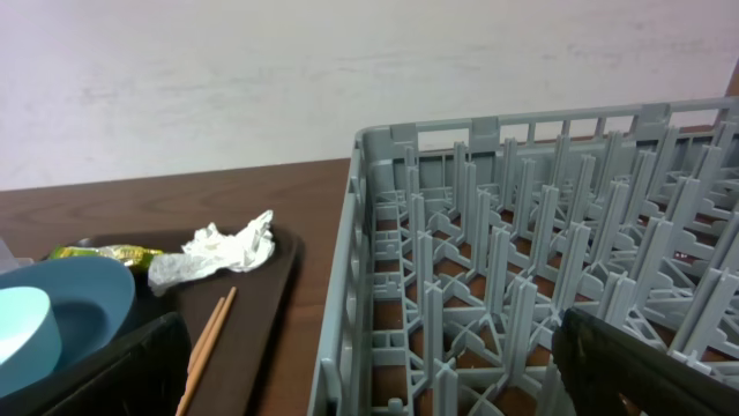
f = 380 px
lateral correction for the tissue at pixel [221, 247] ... left
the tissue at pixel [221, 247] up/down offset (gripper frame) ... down by 0.129 meters
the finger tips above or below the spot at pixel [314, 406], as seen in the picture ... above
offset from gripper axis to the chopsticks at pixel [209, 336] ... left by 0.132 meters, down by 0.158 meters
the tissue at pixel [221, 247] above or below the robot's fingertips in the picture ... above
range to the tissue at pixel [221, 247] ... 0.388 meters
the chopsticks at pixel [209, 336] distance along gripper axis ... 0.166 meters
